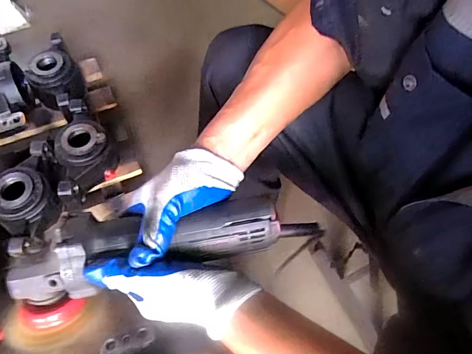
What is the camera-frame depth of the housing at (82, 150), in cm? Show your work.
Edge pixels: (81, 112), (81, 197)
Physical span parallel to the image plane ~ 17.4 cm
Span in pixels = 197 - 112 = 85 px
Focal length ~ 370 px
Distance = focal length * physical span / span in pixels = 370 * 17.4 / 85 = 75.7 cm
